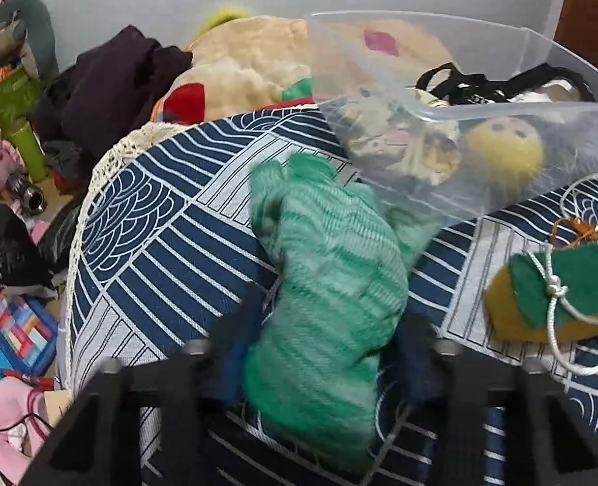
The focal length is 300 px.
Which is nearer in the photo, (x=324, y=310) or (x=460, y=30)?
(x=324, y=310)

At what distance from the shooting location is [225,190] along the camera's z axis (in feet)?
0.561

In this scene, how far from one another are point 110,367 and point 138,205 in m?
0.128

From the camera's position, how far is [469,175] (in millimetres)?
108

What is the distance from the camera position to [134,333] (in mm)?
122

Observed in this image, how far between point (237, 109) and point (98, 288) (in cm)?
41.1

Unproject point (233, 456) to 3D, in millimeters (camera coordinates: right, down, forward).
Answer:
(-27, 82, 93)

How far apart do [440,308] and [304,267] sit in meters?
0.072

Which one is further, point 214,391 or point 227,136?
point 227,136

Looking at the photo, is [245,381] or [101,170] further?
[101,170]

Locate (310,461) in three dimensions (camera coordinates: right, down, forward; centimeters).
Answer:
(0.2, 8.2, 9.1)

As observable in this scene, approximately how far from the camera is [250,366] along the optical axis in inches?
3.36

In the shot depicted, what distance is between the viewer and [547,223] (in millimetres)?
137

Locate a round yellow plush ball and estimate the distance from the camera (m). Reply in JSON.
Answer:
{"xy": [505, 152], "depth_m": 0.100}

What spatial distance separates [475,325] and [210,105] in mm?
493

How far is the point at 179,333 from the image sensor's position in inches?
4.83

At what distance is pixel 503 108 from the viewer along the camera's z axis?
8.1 cm

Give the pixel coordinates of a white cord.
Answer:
(554, 294)

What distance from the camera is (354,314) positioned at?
0.083m
